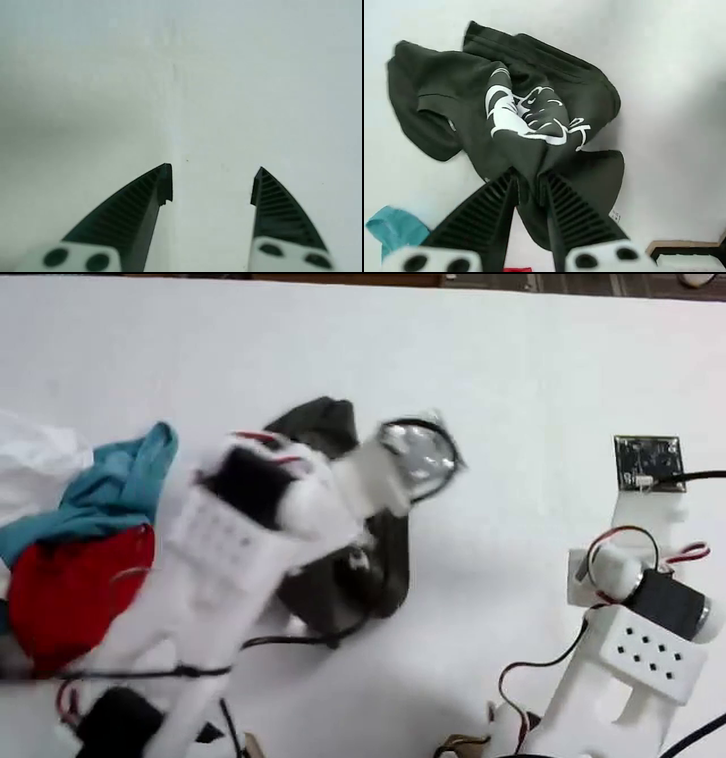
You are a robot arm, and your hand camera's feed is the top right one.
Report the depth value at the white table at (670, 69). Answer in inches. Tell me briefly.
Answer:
Looking through the camera, the white table at (670, 69) is about 9.6 in away.
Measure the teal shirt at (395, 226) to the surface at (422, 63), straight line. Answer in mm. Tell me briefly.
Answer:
The 3D distance between the teal shirt at (395, 226) and the surface at (422, 63) comes to 179 mm.
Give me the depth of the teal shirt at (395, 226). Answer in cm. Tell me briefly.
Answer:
Seen from the camera, the teal shirt at (395, 226) lies at a depth of 28.2 cm.
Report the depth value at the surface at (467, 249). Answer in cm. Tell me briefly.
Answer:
The camera sees the surface at (467, 249) at a depth of 8.1 cm.
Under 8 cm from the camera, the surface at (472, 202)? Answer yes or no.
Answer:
No
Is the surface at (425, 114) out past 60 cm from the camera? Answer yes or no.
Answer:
No
